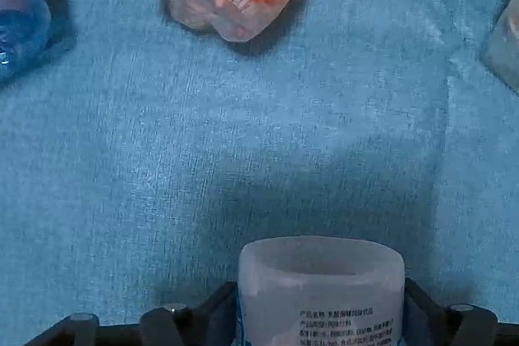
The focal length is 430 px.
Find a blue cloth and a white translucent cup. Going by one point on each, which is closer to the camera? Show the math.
Blue cloth: pixel (271, 117), depth ≈ 17.5 cm
White translucent cup: pixel (323, 329), depth ≈ 11.3 cm
Compare the depths: 11.3 < 17.5
Closer to the camera: white translucent cup
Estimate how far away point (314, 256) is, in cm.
12.6
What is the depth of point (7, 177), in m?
0.162
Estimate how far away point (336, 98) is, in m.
0.177
